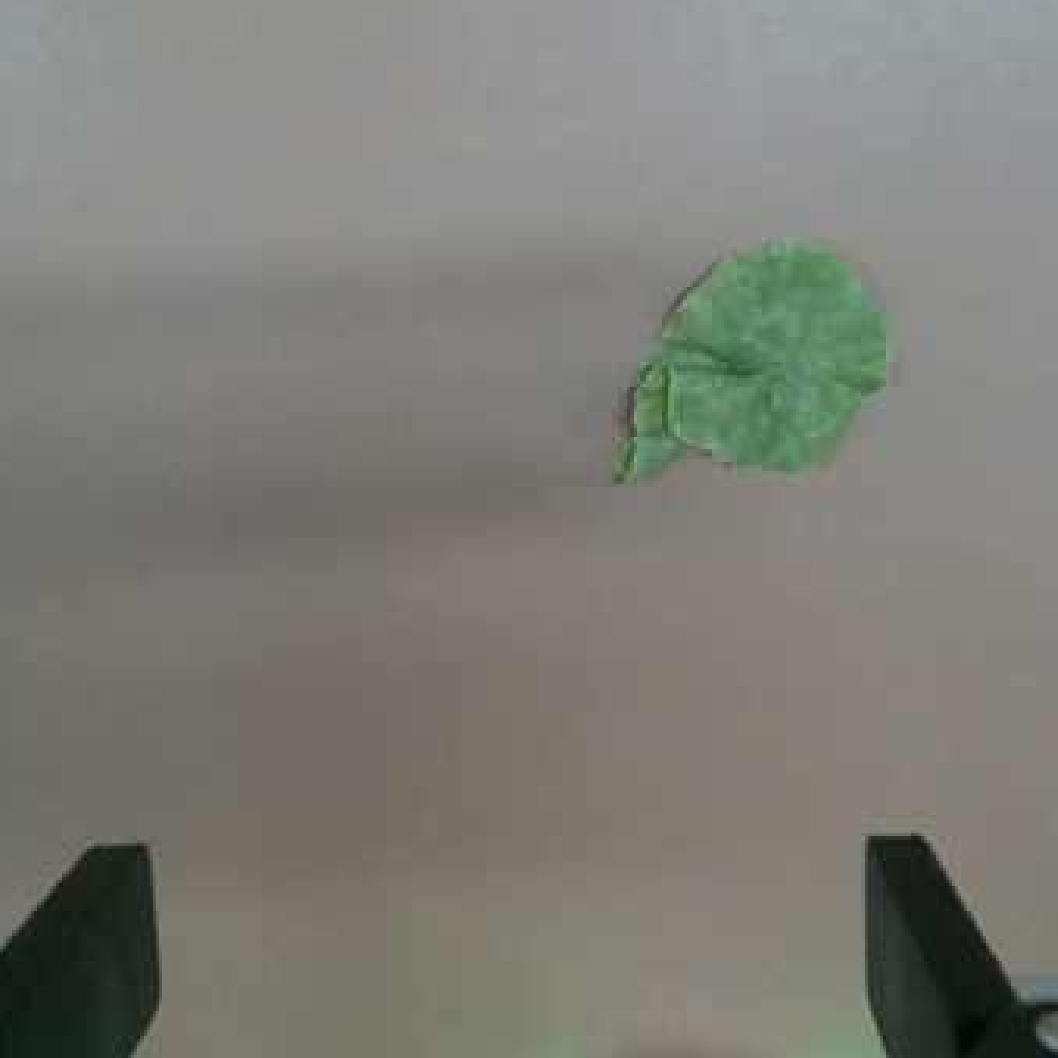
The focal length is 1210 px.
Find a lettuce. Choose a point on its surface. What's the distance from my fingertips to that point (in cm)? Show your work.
Where the fingertips would meet: at (515, 856), depth ≈ 16.4 cm
Lettuce: at (766, 366), depth ≈ 58.2 cm
Ahead = object depth - fingertip depth = 58.2 - 16.4 = 41.8 cm
Right of the fingertips ≈ 9.3 cm
Down from the fingertips ≈ -8.4 cm
Distance = sqrt(ahead^2 + right^2 + down^2) = sqrt(41.8^2 + 9.3^2 + (-8.4)^2) = 43.6 cm
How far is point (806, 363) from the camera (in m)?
0.581
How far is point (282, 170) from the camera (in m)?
0.582
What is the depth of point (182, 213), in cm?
59.1
